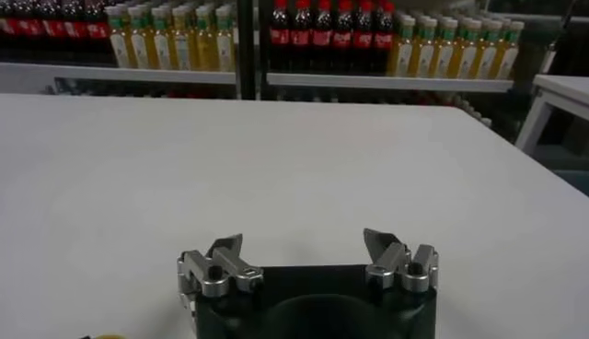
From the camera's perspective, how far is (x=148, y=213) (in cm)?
32.1

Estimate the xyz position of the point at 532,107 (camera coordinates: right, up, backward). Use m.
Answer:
(0.750, 0.210, -0.967)

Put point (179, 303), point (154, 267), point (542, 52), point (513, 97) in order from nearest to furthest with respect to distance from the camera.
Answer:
point (179, 303) → point (154, 267) → point (542, 52) → point (513, 97)

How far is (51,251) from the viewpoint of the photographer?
0.892 feet

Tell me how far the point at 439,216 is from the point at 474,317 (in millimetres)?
122

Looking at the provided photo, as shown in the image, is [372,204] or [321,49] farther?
[321,49]

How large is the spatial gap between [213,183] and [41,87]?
1.363m

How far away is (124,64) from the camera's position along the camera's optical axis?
1.061 m

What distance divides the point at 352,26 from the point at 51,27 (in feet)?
3.289

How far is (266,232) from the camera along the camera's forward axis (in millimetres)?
304

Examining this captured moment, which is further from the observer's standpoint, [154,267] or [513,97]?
[513,97]

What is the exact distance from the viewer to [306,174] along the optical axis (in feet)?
1.303

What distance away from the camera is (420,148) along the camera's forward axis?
472 millimetres

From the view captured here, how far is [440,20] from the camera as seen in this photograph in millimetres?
1017

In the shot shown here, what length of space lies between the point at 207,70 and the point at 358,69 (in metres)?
0.537

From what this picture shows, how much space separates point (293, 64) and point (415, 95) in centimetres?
54.3

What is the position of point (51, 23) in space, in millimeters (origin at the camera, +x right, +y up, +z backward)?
(-815, 493, -999)

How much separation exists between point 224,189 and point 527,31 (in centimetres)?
119.1

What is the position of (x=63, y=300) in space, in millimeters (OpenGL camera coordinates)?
(-180, -97, -231)

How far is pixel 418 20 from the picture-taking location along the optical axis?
102.0cm

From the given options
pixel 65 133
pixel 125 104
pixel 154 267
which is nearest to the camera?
pixel 154 267

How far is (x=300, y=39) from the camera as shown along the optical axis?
1.030 m

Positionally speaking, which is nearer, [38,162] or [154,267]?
[154,267]
